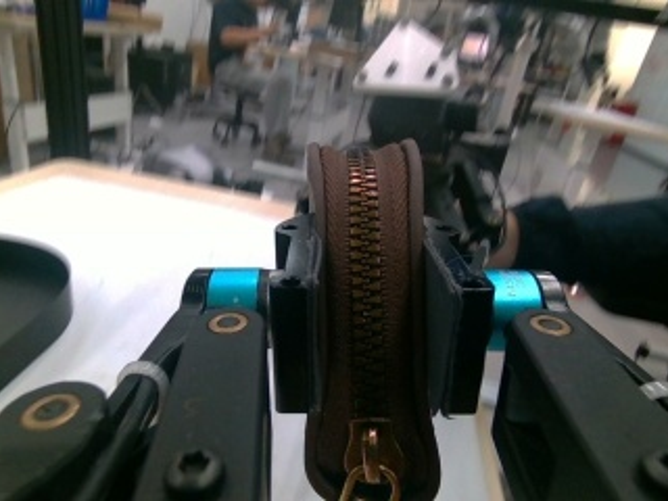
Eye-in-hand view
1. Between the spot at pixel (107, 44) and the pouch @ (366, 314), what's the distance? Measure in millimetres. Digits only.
2784
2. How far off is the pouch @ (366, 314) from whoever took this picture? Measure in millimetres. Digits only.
94
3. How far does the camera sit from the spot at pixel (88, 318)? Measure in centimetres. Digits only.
33.3
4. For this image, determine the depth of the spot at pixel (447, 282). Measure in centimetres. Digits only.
8.3
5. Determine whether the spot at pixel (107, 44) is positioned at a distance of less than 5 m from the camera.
Yes
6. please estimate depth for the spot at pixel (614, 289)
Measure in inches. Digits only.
14.2
